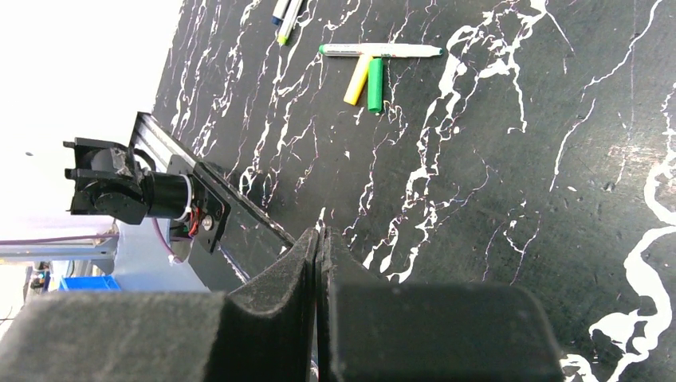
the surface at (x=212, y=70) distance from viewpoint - 495 mm
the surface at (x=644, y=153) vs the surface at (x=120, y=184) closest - The surface at (x=644, y=153)
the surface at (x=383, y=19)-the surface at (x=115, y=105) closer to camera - The surface at (x=383, y=19)
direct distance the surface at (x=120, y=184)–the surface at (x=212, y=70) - 211 mm
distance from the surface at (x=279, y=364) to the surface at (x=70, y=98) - 727 mm
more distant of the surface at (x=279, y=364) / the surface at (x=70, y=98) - The surface at (x=70, y=98)
